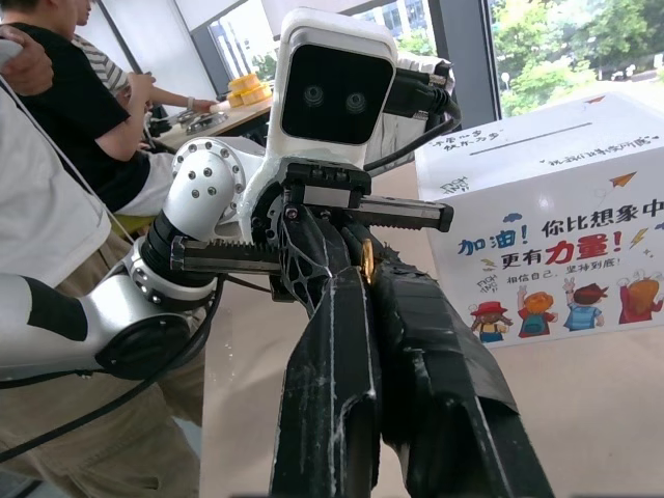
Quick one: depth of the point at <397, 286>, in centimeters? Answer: Relative to the camera, the point at <397, 286> sits at a depth of 7.5 cm.
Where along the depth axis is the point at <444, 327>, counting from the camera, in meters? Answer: The point at <444, 327> appears at a camera distance of 0.066 m.
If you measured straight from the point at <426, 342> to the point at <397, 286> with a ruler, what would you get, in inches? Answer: Going straight from the point at <426, 342> to the point at <397, 286> covers 0.6 in.
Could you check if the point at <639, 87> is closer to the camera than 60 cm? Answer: Yep
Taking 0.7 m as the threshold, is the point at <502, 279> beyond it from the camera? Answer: Nope
